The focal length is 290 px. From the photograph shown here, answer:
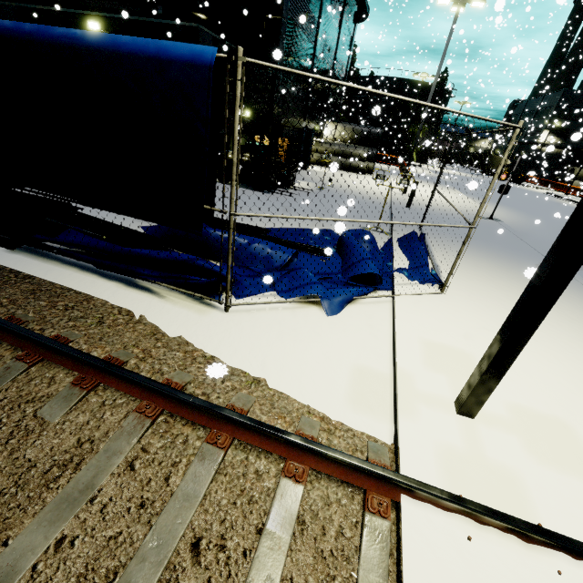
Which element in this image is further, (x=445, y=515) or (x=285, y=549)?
(x=445, y=515)

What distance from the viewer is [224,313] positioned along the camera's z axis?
4.44m

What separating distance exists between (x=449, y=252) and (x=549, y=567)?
24.8 feet

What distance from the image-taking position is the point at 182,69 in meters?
3.04

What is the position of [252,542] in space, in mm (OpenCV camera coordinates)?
(-275, 1782, 2070)

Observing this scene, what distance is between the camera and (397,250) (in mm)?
7879

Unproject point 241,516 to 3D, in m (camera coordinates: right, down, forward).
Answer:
(-0.37, 1.69, 2.19)

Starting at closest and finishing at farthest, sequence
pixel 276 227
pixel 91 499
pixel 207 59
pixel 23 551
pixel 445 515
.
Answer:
pixel 23 551
pixel 91 499
pixel 445 515
pixel 207 59
pixel 276 227

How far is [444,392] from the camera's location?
348cm

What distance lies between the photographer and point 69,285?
448 cm

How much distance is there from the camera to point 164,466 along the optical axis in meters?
2.39

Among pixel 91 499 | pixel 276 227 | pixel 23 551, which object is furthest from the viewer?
pixel 276 227

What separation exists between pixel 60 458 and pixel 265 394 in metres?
1.80

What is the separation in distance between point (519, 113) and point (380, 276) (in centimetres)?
8804

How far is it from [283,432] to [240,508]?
62cm

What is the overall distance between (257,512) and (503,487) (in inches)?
85.4

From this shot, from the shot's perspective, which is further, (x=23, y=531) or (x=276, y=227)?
(x=276, y=227)

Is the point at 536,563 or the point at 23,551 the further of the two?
the point at 536,563

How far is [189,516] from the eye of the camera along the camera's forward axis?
6.95ft

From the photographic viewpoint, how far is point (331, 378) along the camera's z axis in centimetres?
360

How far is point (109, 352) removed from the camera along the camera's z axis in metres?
3.28

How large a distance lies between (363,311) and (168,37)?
12367 millimetres

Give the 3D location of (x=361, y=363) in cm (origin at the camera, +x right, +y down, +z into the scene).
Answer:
(94, 97, 392)
